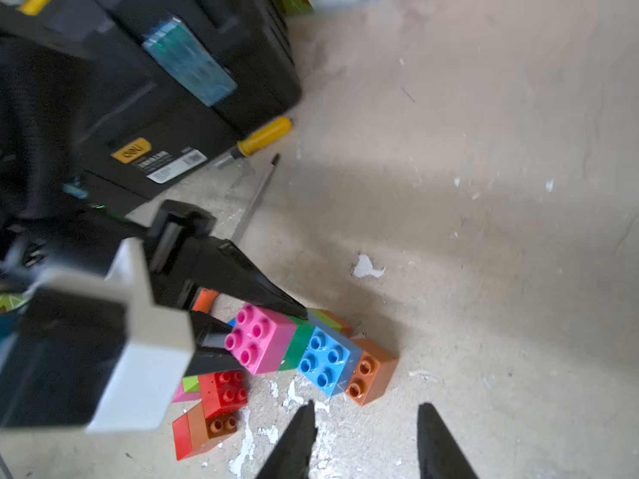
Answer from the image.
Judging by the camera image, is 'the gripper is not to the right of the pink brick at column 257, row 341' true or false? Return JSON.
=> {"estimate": "false"}
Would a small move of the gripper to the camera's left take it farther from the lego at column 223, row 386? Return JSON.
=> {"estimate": "no"}
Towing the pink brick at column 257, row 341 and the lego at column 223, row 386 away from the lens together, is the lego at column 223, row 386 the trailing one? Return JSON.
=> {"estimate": "no"}
